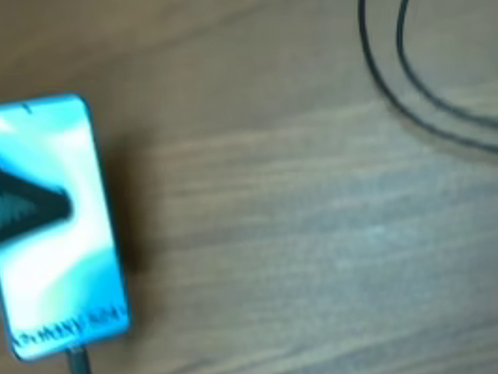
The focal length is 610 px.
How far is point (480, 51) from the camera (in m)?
0.440
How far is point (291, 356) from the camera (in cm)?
42.5
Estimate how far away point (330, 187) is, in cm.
44.5
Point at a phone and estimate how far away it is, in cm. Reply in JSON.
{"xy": [58, 270], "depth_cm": 37.7}
